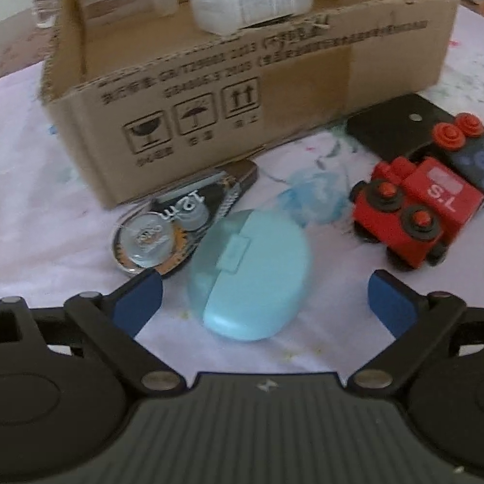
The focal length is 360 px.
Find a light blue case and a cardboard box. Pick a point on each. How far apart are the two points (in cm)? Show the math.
Light blue case: at (250, 264), depth: about 14.2 cm
Cardboard box: at (148, 102), depth: about 14.8 cm
Difference across the image: about 8.1 cm
Depth difference = 14.8 - 14.2 = 0.6 cm
Total distance = sqrt(difference across the image^2 + depth difference^2) = sqrt(8.1^2 + 0.6^2) = 8.1 cm
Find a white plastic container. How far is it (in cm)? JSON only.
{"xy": [229, 4], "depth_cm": 24.3}
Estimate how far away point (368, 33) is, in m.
0.179
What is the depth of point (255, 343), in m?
0.140
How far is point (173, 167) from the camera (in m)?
0.182
